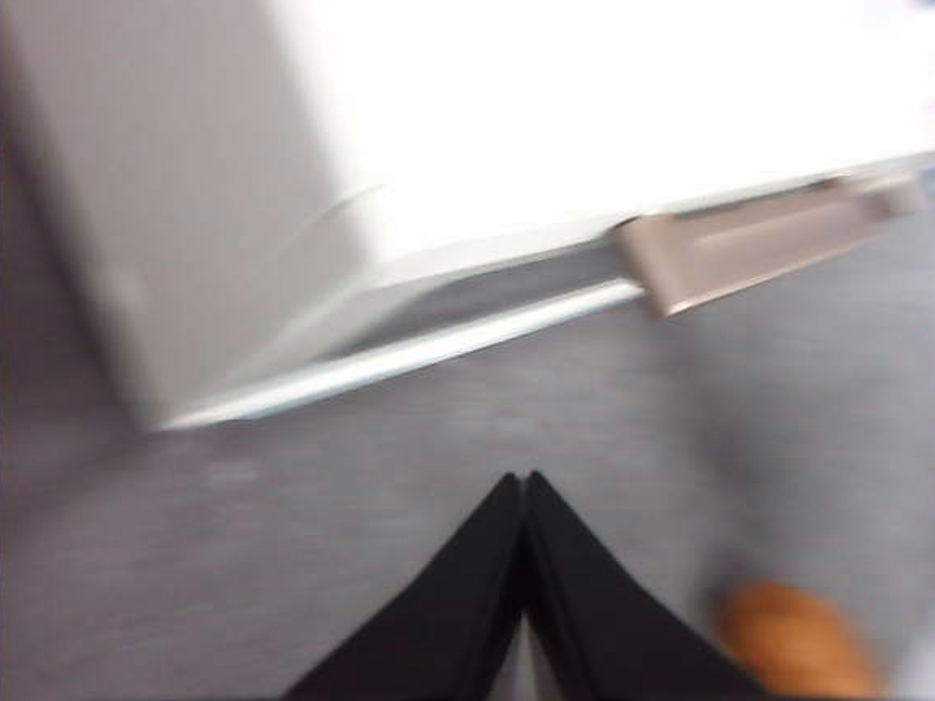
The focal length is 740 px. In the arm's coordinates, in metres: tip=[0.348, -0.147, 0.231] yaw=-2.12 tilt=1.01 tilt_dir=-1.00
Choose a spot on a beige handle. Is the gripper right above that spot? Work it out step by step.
Beige handle: pixel (756, 241)
Spot straight below the gripper: (211, 625)
Offset right in the image ~ 0.089 m
Offset up in the image ~ 0.091 m
Image right, in the arm's axes = (cos(yaw), sin(yaw)) = (cos(-2.12), sin(-2.12)) = (-0.522, -0.853)
Image up, in the arm's axes = (-sin(yaw), cos(yaw)) = (0.853, -0.522)
Move = offset right * image right + offset up * image up = 0.089 * (-0.522, -0.853) + 0.091 * (0.853, -0.522) = (0.031, -0.123) m
Goal = tip + move = (0.348, -0.147) + (0.031, -0.123) = (0.379, -0.270) m
Length of the move = sqrt(0.031**2 + (-0.123)**2) = 0.127 m
Lined up (within 0.02 m)? 0.127 >= 0.02, so no
